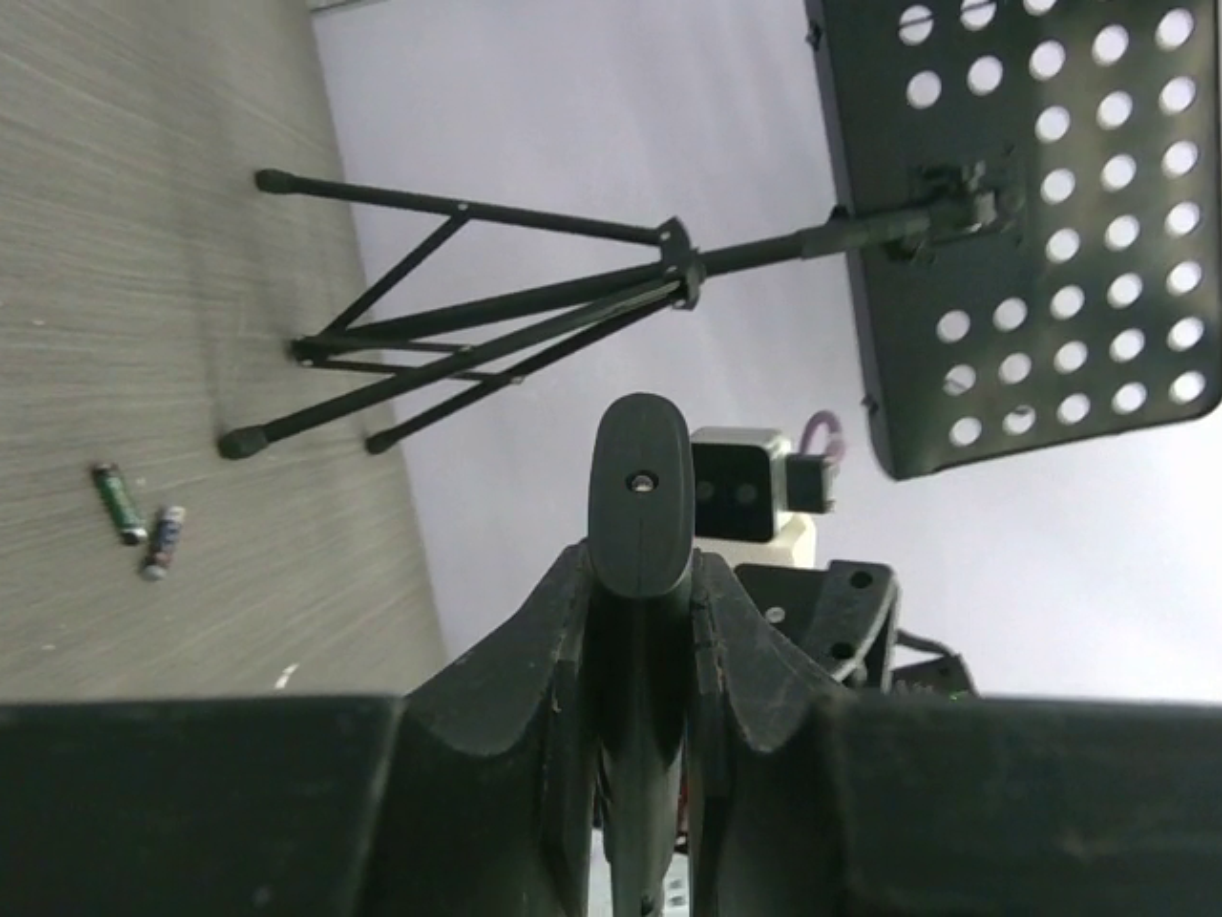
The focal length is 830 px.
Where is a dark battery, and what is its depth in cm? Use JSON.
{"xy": [165, 543], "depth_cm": 42.9}
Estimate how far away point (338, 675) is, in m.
0.60
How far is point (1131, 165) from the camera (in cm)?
58.8
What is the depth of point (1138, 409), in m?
0.64
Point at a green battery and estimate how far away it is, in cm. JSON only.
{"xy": [107, 476], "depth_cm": 39.9}
